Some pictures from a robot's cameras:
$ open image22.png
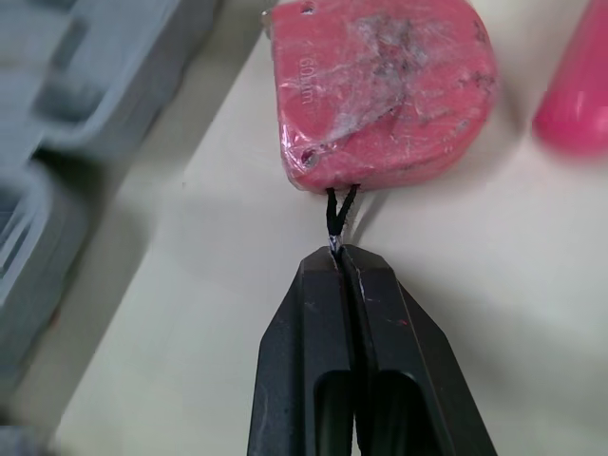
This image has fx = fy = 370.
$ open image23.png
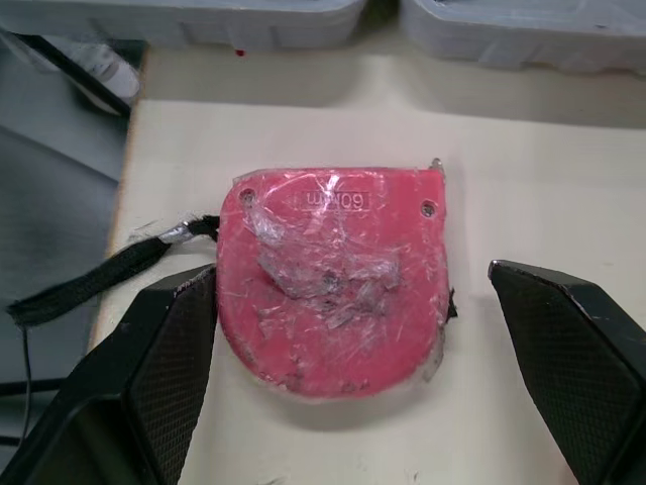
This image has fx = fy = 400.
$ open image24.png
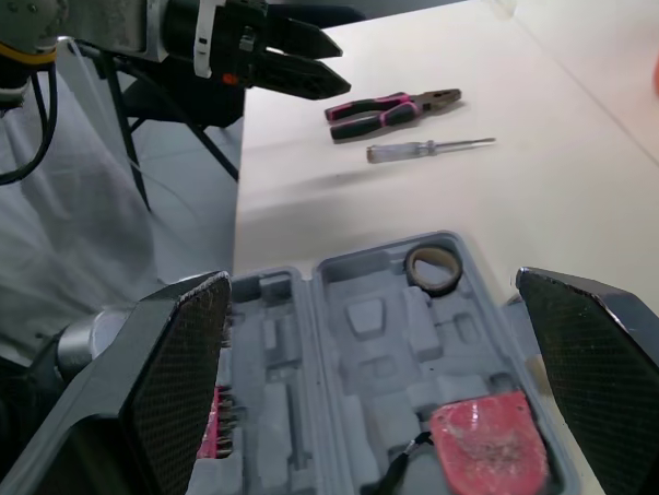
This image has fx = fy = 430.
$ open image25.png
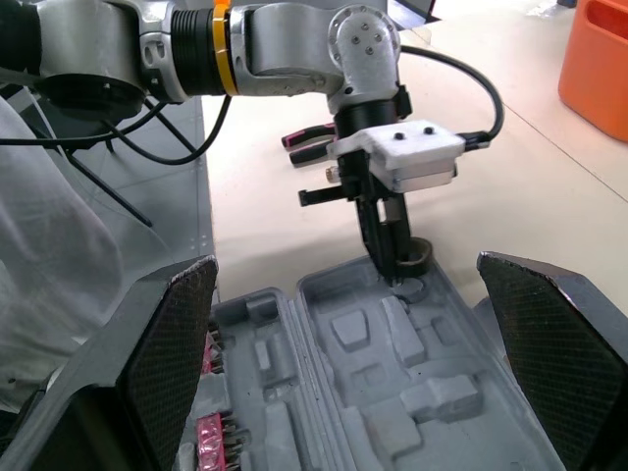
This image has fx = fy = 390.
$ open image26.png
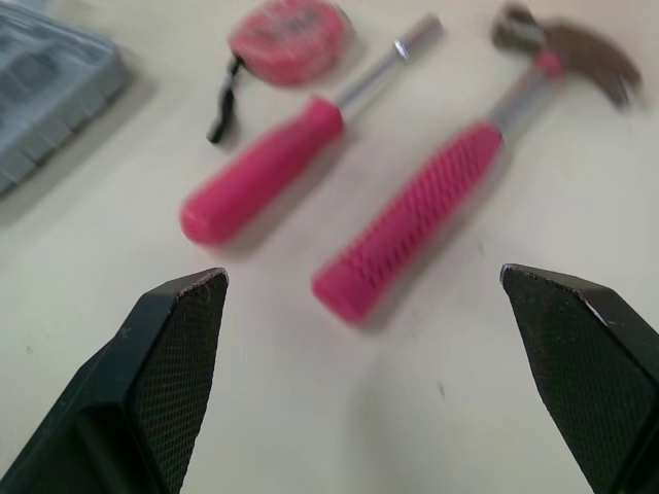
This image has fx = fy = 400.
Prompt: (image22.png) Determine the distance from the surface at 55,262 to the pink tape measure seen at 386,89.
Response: about 10.2 centimeters

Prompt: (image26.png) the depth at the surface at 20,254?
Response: about 18.3 centimeters

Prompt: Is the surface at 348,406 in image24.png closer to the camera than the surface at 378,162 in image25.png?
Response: no

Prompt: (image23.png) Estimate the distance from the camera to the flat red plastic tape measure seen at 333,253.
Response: about 9.0 centimeters

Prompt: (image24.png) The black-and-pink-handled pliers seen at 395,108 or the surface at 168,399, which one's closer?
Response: the surface at 168,399

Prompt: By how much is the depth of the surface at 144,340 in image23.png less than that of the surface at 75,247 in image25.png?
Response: 75.0 centimeters

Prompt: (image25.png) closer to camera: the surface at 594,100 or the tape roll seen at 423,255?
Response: the tape roll seen at 423,255

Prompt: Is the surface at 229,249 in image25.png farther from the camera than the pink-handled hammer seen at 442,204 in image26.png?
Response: yes

